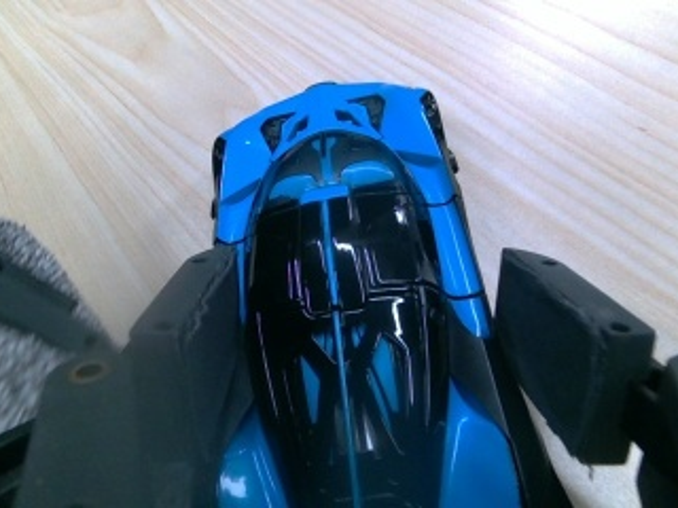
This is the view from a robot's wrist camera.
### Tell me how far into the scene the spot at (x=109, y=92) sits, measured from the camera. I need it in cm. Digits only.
19.7

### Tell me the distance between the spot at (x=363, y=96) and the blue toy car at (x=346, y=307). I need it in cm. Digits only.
7.7

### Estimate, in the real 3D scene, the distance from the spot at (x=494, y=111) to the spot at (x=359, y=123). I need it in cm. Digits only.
5.4

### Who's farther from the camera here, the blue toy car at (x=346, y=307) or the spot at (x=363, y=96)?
spot at (x=363, y=96)

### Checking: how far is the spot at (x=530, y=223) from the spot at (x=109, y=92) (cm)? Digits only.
17.9

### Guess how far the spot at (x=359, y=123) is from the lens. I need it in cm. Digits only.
13.1

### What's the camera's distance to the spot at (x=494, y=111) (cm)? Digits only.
15.6

